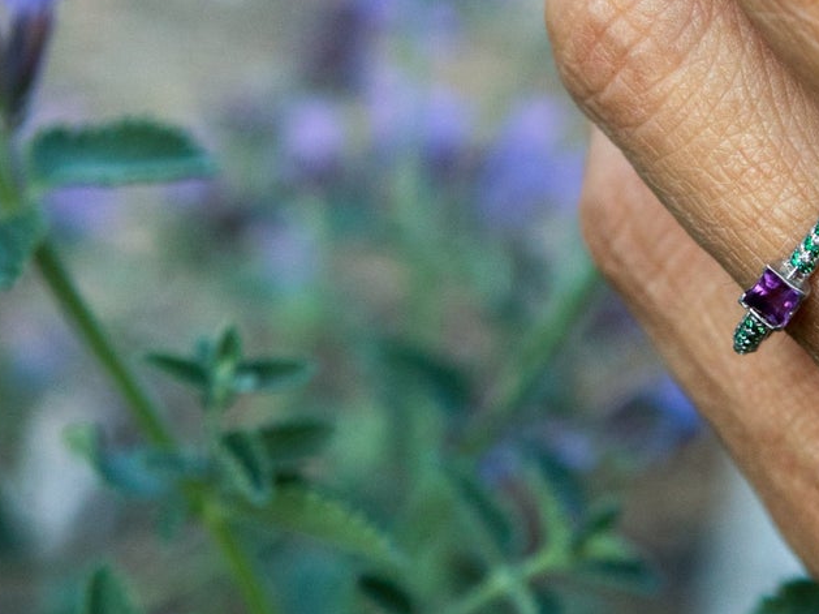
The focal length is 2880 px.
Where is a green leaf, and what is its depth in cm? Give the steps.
Location: (117, 155)
Edges: (26, 155), (207, 153)
Size in the image = sqrt((207 - 26)^2 + (155 - 153)^2) = 181 px
True size: about 1.9 cm
Depth = focal length * true size / size in the image = 2880 * 1.9 / 181 = 30.2 cm
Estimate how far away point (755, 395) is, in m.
0.277
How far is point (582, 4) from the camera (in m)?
0.256
